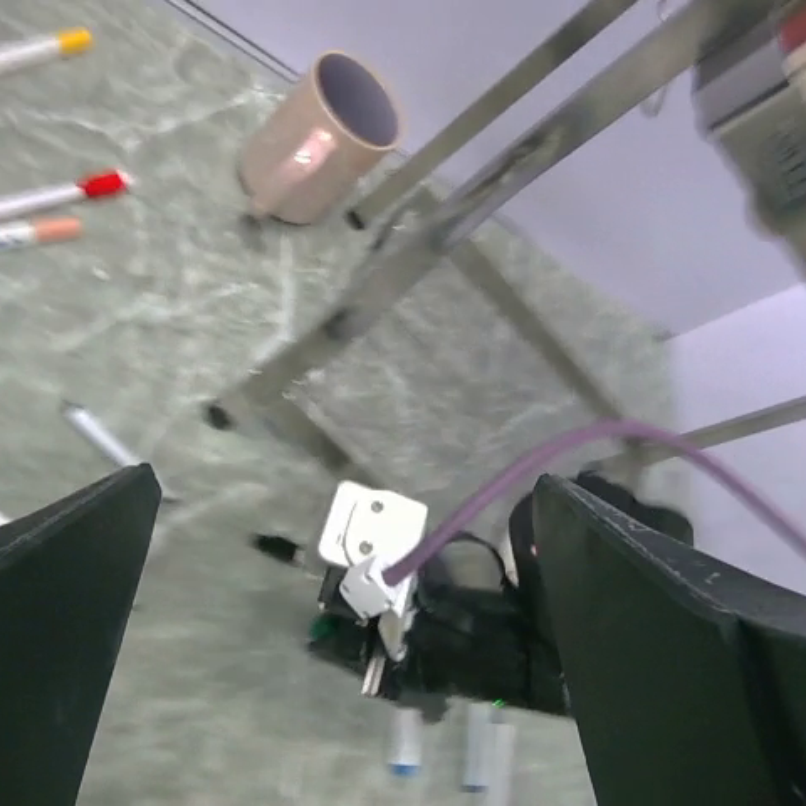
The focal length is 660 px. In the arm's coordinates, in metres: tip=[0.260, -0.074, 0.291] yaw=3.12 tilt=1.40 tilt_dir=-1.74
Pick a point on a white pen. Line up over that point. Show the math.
White pen: pixel (78, 415)
Going straight down, the gripper lands at: (12, 619)
Offset right in the picture ~ 0.008 m
Offset up in the picture ~ 0.122 m
Picture right, in the arm's axes = (cos(yaw), sin(yaw)) = (cos(3.12), sin(3.12)) = (-1.000, 0.022)
Picture up, in the arm's axes = (-sin(yaw), cos(yaw)) = (-0.022, -1.000)
Move = offset right * picture right + offset up * picture up = 0.008 * (-1.000, 0.022) + 0.122 * (-0.022, -1.000) = (-0.011, -0.122) m
Target = tip + move = (0.260, -0.074) + (-0.011, -0.122) = (0.249, -0.196) m
Distance to move = sqrt((-0.011)**2 + (-0.122)**2) = 0.122 m
Lined up already (within 0.02 m)? 0.122 >= 0.02, so no
